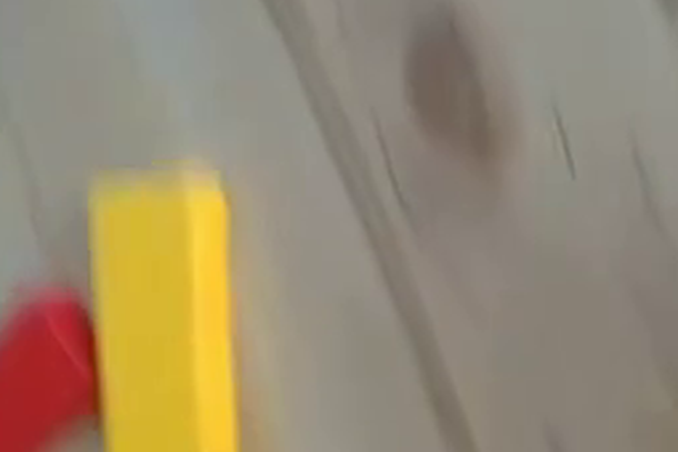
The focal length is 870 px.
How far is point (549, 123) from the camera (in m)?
0.18
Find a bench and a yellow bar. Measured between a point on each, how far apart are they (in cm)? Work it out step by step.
Bench: pixel (620, 214), depth ≈ 17.5 cm
Yellow bar: pixel (163, 333), depth ≈ 19.5 cm
Gap across the image ≈ 10.2 cm
Depth gap = 19.5 − 17.5 = 2.0 cm
Straight-line distance = √(gap across the image² + depth gap²) = √(10.2² + 2.0²) = 10.4 cm
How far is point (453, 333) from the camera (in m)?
0.19
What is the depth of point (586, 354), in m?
0.18
